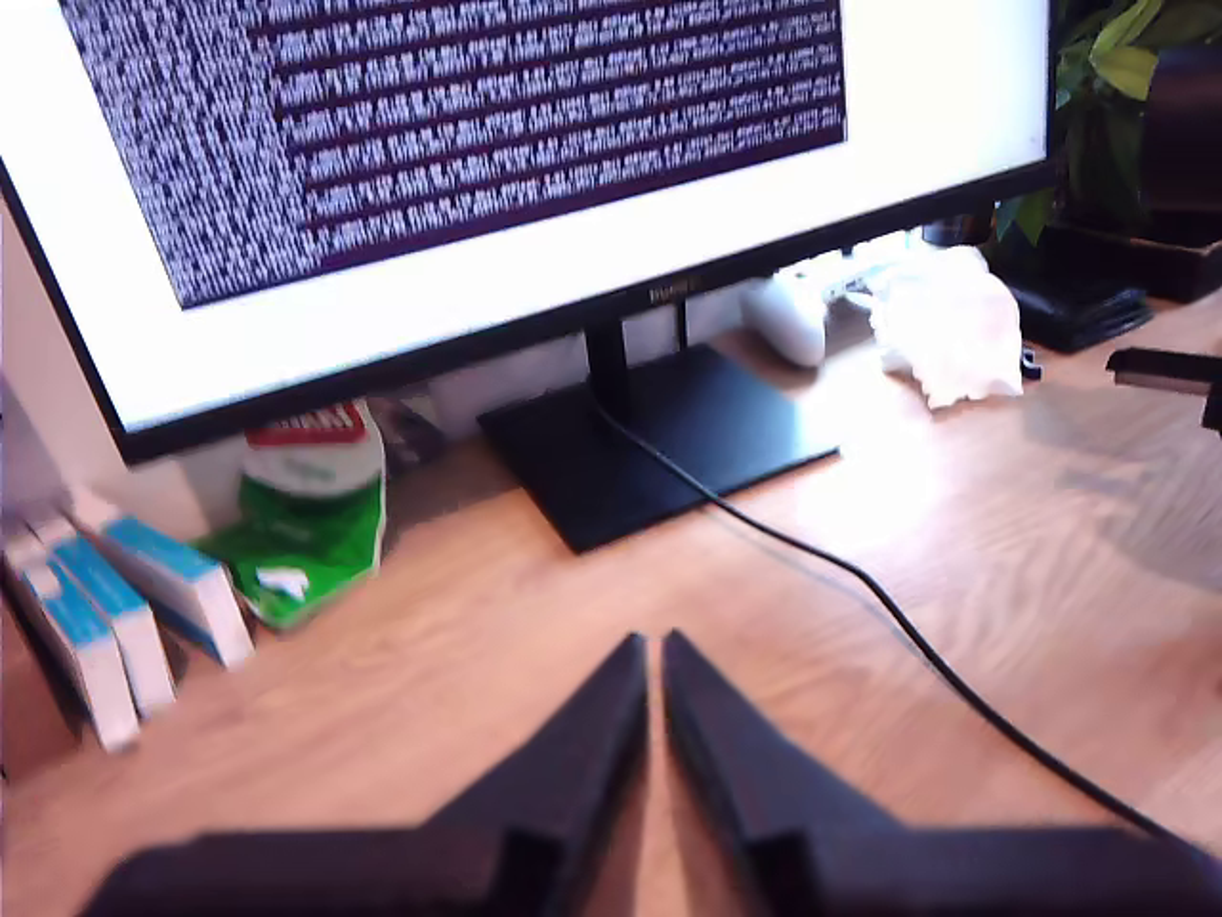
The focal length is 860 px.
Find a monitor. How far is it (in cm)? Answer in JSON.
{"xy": [287, 205], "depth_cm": 37.8}
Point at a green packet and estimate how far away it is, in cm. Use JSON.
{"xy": [302, 543], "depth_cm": 50.5}
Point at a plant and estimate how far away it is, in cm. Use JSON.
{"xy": [1114, 42], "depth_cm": 55.7}
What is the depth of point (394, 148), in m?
0.39
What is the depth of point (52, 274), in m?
0.35
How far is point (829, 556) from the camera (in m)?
0.43
